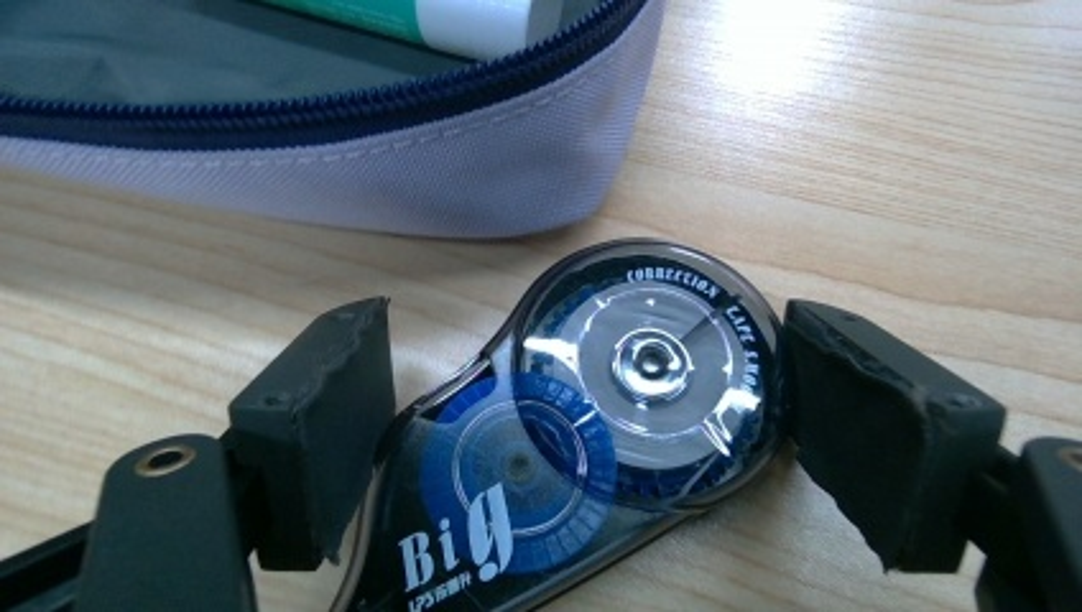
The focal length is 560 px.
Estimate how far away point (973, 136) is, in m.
0.13
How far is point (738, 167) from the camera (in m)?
0.13
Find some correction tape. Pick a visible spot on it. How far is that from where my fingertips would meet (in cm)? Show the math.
Where the fingertips would meet: at (583, 348), depth ≈ 11.2 cm
Correction tape: at (598, 427), depth ≈ 7.9 cm
Ahead = object depth - fingertip depth = 7.9 - 11.2 = -3.3 cm
Right of the fingertips ≈ -0.1 cm
Down from the fingertips ≈ 0.9 cm
Total distance = √(ahead² + right² + down²) = √((-3.3)² + (-0.1)² + 0.9²) = 3.4 cm
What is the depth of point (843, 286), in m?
0.11
